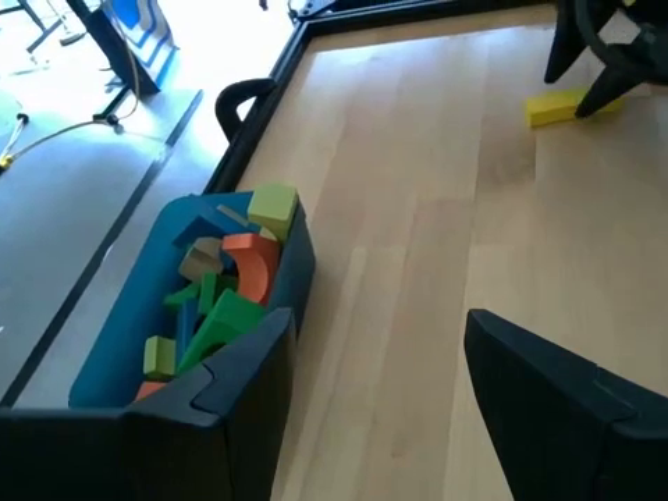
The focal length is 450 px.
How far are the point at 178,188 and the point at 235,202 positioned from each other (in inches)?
71.92

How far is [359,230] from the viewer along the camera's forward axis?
1.294ft

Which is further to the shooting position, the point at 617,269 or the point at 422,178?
the point at 422,178

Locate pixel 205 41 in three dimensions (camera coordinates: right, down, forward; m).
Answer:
(-0.856, -1.389, 2.973)

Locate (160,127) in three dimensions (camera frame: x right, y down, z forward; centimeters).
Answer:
(-94.5, -67.0, 243.8)

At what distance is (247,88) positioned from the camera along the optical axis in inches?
21.00

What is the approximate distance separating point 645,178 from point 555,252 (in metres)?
0.098

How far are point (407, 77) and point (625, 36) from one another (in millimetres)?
216

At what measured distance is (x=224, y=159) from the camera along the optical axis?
48.0 cm

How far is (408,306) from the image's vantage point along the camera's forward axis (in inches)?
13.19

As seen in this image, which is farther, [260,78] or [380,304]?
[260,78]

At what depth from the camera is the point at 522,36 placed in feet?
1.654

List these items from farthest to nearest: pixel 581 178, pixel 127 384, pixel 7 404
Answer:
pixel 7 404, pixel 581 178, pixel 127 384

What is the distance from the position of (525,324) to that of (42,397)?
1.728 metres

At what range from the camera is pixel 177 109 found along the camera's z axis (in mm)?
2507

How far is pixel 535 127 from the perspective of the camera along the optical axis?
41.3 centimetres

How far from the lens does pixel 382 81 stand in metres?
0.524
